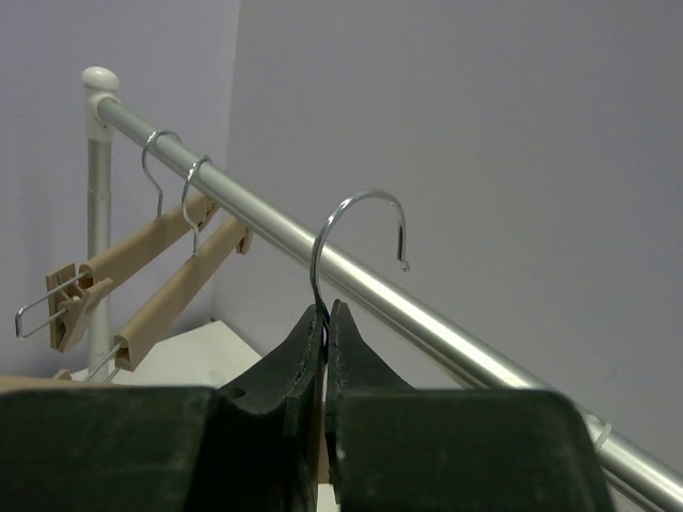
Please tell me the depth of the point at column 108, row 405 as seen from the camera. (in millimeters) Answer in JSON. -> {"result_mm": 33}
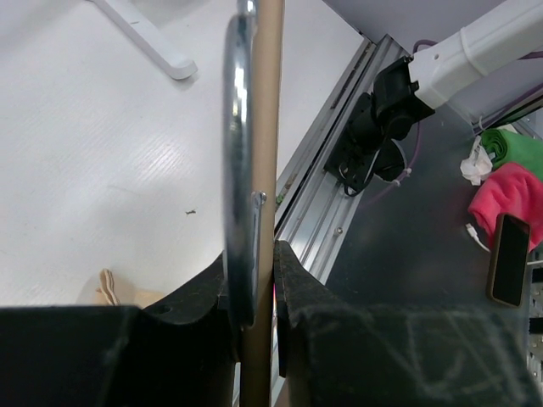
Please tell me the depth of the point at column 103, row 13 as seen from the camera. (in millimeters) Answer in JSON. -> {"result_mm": 437}
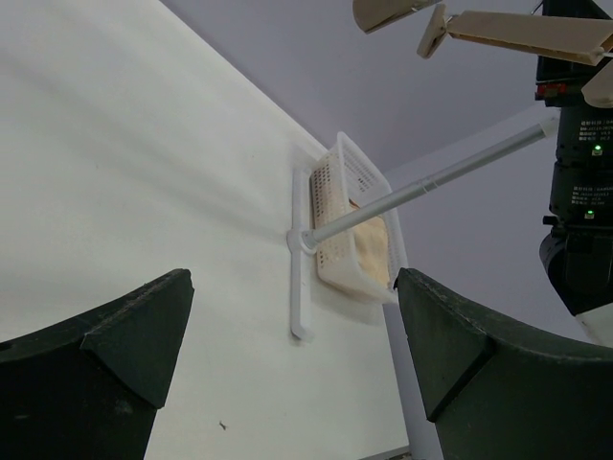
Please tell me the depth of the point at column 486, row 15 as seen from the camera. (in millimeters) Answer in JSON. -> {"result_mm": 293}
